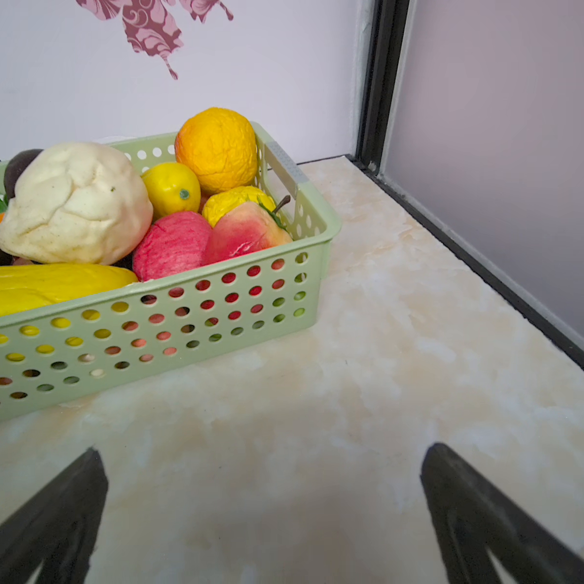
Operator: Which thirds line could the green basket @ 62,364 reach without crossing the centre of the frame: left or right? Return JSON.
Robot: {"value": "left"}
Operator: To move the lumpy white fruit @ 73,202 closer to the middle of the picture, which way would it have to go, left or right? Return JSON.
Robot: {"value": "right"}
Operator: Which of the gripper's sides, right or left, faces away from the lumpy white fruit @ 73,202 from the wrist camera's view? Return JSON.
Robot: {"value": "right"}
